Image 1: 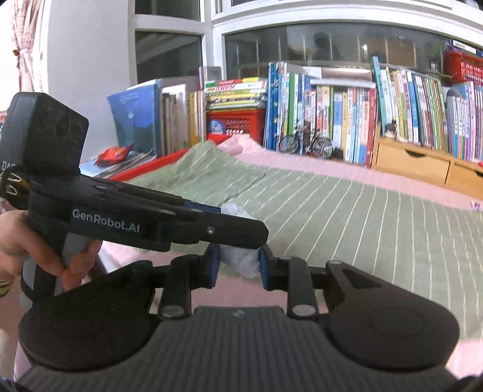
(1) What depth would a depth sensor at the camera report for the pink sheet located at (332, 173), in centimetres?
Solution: 51.9 cm
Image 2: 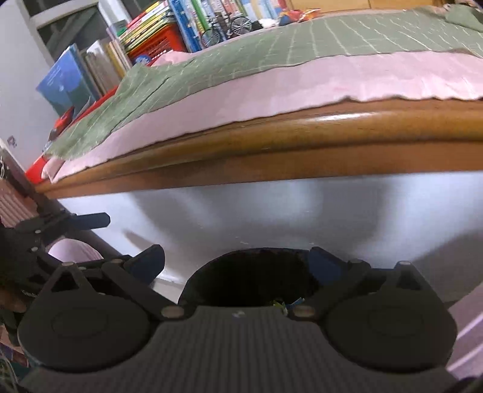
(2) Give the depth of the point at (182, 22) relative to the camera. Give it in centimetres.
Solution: 55.3 cm
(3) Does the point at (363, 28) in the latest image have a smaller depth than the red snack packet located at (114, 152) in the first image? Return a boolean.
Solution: true
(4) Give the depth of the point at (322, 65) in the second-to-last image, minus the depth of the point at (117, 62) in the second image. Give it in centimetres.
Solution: 17.5 cm
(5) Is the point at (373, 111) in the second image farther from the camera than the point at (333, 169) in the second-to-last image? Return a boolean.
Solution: false
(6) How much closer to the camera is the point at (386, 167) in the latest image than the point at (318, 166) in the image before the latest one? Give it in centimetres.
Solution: 44.6 cm
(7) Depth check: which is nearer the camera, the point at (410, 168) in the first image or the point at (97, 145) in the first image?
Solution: the point at (410, 168) in the first image
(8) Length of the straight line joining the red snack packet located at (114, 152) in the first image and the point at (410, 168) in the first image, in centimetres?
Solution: 80.3 cm
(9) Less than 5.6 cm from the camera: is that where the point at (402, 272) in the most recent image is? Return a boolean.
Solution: false
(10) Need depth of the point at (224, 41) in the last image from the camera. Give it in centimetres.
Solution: 56.9 cm
